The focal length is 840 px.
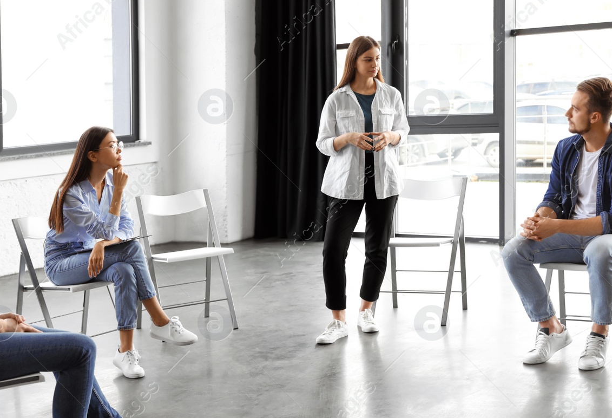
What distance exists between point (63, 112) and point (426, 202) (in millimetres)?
2833

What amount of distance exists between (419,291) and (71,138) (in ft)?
9.49

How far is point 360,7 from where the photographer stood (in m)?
6.64

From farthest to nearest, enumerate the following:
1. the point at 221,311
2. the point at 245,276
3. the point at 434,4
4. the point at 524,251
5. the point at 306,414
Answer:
the point at 434,4 > the point at 245,276 > the point at 221,311 > the point at 524,251 > the point at 306,414

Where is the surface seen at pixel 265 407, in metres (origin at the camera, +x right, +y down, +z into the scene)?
(-0.14, 0.69, 2.93)

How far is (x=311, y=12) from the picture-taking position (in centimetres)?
655

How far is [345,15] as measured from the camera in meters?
6.68

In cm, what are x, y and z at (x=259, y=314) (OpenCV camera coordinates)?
(-24, 54, 431)

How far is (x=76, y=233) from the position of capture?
3417mm

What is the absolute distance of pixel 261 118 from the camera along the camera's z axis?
6788mm

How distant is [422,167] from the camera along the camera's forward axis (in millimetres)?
6597

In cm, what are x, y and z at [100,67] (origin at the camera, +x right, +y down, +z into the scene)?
(-149, -103, 615)

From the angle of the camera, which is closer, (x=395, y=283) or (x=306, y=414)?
(x=306, y=414)

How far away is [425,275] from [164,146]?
2.51 meters

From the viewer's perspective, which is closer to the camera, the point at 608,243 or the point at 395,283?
the point at 608,243

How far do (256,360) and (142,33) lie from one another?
11.9 feet

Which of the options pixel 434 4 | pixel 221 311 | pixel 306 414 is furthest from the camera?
pixel 434 4

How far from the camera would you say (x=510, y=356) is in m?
3.45

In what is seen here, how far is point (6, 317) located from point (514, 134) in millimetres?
4660

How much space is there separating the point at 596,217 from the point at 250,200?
12.8ft

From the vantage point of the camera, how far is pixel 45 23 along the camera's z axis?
5681mm

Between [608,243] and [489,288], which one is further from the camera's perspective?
[489,288]

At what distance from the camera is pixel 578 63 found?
19.5ft
